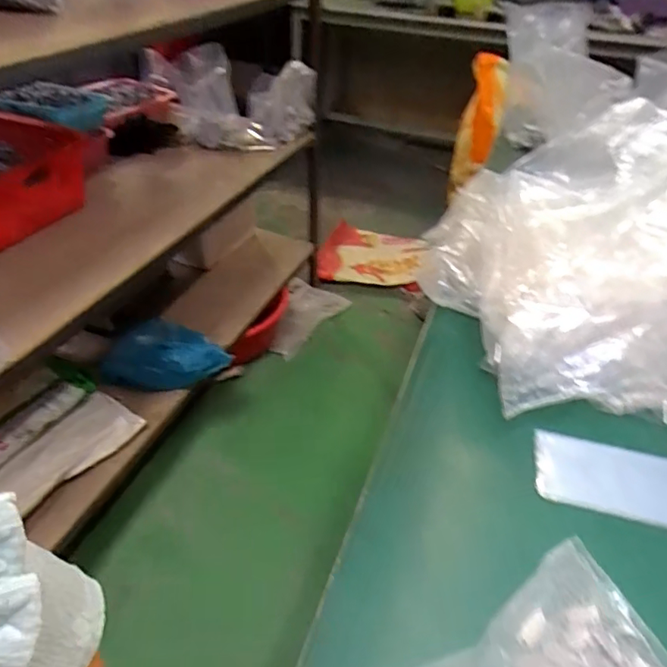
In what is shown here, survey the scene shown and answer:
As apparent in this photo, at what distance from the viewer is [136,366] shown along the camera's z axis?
120.2cm

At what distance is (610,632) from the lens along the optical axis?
1.244ft

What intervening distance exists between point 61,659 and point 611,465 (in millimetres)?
461

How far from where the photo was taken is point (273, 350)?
165.4cm

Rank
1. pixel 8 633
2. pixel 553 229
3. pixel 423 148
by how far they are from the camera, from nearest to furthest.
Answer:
pixel 8 633 → pixel 553 229 → pixel 423 148

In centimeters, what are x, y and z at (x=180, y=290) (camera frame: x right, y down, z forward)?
(-48.5, -13.6, 166.5)

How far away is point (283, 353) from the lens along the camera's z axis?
1.66m

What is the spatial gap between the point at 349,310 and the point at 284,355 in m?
0.27

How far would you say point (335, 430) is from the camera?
1336mm

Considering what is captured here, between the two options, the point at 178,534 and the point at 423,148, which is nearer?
the point at 178,534

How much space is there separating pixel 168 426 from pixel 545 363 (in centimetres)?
90.7

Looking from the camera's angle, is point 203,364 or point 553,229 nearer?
point 553,229

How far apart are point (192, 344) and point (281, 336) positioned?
0.49 m

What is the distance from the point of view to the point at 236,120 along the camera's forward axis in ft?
4.74

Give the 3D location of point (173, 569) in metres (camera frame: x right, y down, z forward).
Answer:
(-0.335, 0.496, 1.102)

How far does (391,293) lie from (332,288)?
21.0 cm

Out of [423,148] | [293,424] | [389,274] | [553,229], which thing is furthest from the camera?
[423,148]

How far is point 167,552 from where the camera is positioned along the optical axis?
1.13 metres

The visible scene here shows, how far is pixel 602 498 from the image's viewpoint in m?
0.47

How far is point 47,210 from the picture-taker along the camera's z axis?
1.09 metres

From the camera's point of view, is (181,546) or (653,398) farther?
(181,546)

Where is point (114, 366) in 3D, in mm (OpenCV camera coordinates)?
(-502, 76, 1202)

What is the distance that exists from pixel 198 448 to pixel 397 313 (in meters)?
0.76
